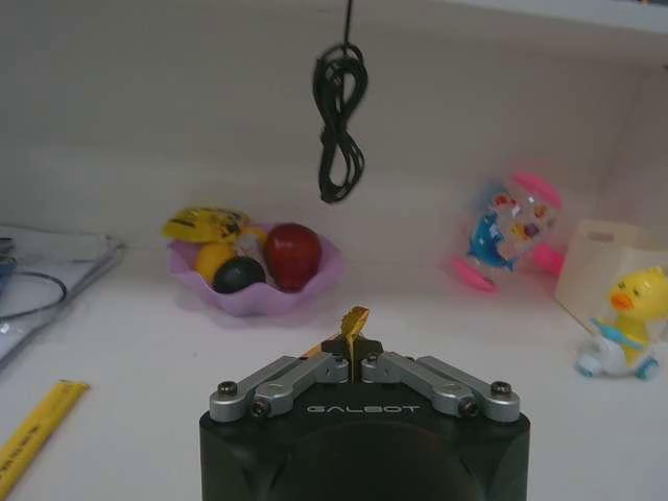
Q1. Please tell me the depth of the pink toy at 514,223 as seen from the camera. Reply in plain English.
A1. In camera coordinates, the pink toy at 514,223 has a depth of 55.0 centimeters.

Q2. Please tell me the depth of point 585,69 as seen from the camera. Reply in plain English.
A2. In camera coordinates, point 585,69 has a depth of 56.1 centimeters.

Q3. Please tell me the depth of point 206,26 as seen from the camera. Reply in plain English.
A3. In camera coordinates, point 206,26 has a depth of 50.8 centimeters.

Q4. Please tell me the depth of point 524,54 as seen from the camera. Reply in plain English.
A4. In camera coordinates, point 524,54 has a depth of 54.6 centimeters.

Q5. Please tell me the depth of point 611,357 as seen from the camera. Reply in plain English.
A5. In camera coordinates, point 611,357 has a depth of 42.2 centimeters.

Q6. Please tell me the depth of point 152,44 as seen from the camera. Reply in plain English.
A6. In camera coordinates, point 152,44 has a depth of 51.1 centimeters.

